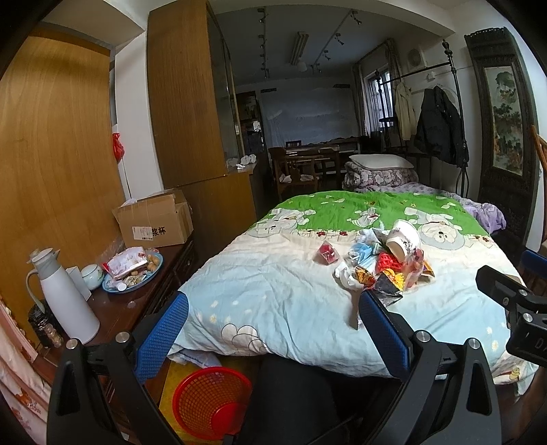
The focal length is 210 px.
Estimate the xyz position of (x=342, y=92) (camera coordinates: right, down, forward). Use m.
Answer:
(1.375, -2.855, 3.441)

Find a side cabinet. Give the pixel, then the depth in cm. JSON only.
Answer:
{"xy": [137, 301], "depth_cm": 59.3}

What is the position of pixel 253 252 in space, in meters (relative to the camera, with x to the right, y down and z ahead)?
(-0.062, 0.054, 0.593)

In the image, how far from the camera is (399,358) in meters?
0.062

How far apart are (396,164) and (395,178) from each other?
20.3 centimetres

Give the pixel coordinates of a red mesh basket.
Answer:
(210,401)

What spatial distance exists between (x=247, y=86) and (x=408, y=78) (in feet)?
9.929

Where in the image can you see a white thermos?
[65,297]

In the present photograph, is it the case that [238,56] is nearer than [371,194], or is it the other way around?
[371,194]

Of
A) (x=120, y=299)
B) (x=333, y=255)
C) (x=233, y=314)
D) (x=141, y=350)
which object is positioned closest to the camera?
(x=141, y=350)

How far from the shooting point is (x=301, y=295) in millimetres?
403

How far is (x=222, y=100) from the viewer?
116.3 cm

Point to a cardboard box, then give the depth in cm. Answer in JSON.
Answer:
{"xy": [154, 222], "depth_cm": 94.8}

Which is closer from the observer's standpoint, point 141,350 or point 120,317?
point 141,350

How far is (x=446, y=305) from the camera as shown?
0.282m

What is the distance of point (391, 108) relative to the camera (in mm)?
2383

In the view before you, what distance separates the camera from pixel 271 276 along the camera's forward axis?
0.478m

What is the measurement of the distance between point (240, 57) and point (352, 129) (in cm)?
256.3

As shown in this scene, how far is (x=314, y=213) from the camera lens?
80.2 cm

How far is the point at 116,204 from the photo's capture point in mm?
994

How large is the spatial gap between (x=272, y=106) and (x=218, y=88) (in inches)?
119.05
